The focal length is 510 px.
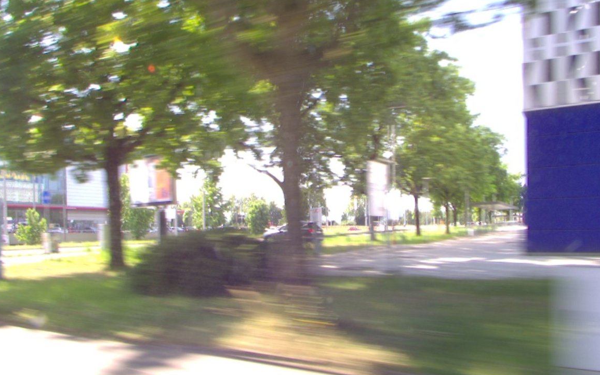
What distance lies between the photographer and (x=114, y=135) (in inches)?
663

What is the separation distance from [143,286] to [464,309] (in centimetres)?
633

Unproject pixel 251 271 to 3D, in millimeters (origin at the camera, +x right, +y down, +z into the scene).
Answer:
(-1027, 1709, 10696)

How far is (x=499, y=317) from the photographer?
6.98 m

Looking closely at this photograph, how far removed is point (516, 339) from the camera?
5.45 meters

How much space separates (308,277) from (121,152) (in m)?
12.5

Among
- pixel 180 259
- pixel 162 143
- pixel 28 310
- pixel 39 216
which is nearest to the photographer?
pixel 28 310

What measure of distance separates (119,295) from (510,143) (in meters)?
52.0

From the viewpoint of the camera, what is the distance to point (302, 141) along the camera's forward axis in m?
6.24

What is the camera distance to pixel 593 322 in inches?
156

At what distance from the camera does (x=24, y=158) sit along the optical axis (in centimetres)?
1547

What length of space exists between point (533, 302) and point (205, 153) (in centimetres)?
1709

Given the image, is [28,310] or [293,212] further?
[28,310]

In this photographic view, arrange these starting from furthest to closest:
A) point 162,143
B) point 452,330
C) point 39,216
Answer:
1. point 39,216
2. point 162,143
3. point 452,330

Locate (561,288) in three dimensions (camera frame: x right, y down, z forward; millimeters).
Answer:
(4700, 1745, 9083)

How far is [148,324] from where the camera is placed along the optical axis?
7.18m

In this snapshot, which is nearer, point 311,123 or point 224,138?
point 311,123

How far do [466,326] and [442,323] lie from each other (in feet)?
1.00

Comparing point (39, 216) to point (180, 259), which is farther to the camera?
point (39, 216)

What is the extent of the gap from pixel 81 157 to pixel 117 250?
303 cm

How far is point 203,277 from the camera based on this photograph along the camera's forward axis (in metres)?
9.93

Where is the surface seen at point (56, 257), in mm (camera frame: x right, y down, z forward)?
(-10902, 3015, 22520)

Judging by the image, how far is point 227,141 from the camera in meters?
19.8
